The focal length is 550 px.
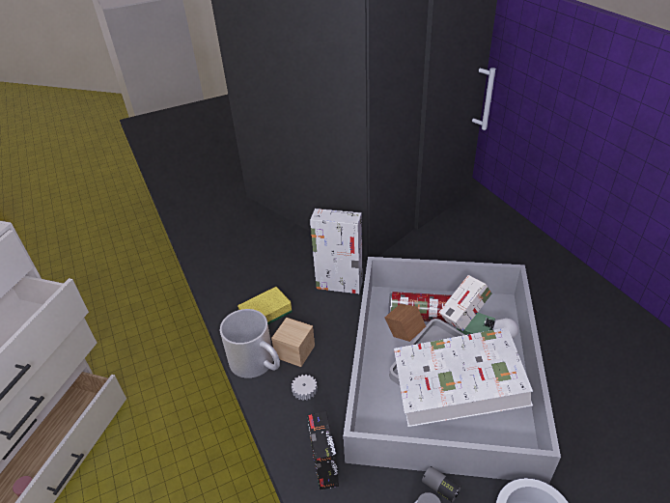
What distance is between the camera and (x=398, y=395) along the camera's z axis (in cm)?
91.4

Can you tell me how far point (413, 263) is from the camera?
1.067 metres

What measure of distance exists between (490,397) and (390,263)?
1.204 ft

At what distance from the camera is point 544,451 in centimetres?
74.8

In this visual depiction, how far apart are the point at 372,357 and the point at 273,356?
0.183 m

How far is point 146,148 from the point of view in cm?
162.4

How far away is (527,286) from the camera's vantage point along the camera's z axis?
99.9 cm

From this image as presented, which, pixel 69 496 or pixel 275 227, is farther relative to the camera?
pixel 69 496

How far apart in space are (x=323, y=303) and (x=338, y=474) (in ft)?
1.193

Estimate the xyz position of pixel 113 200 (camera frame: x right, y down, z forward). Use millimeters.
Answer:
(-1114, -256, 2756)

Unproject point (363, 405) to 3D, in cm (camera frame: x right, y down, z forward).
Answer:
(4.7, 25.6, 90.3)

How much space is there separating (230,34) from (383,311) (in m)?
0.637

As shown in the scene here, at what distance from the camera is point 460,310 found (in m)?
0.929

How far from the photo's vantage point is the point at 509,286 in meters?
1.072

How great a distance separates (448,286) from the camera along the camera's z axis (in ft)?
3.586

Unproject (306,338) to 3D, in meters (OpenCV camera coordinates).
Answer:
(-0.050, 0.154, 0.963)

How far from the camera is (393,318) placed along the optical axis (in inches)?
36.47

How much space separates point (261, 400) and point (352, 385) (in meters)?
0.177

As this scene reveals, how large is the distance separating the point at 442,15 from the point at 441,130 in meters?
0.236
